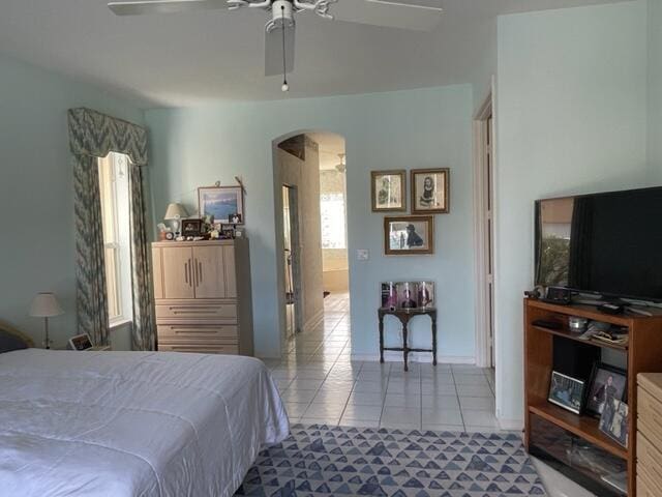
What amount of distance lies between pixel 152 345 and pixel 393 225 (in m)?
2.79

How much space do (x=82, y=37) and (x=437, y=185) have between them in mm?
3094

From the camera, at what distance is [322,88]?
4.15 metres

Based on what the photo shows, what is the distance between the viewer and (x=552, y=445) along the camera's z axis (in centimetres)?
251

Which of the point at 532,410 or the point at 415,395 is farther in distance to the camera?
the point at 415,395

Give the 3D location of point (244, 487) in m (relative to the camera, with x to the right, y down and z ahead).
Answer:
(-0.46, 1.28, 2.36)

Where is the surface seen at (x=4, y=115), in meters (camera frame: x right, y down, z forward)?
(-2.33, -0.95, 3.14)

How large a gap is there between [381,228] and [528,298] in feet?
6.67

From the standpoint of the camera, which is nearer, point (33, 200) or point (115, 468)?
point (115, 468)

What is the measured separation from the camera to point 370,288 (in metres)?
4.48

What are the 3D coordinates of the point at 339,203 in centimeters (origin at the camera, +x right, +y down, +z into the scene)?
(20, -101, 994)

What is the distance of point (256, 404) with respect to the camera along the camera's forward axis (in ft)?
7.68

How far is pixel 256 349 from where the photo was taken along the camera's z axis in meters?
4.75

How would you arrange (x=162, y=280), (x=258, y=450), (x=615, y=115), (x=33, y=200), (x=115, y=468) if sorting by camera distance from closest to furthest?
(x=115, y=468) → (x=258, y=450) → (x=615, y=115) → (x=33, y=200) → (x=162, y=280)

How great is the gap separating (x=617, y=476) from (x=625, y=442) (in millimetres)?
276

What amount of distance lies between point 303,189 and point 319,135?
82 cm

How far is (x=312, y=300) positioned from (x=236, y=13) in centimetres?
468

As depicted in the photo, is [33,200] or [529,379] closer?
[529,379]

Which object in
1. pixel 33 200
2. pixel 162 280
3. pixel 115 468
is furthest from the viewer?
pixel 162 280

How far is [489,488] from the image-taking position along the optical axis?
228 centimetres

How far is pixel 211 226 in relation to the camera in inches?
179

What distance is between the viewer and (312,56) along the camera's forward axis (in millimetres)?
3324

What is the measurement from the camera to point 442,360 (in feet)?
14.3
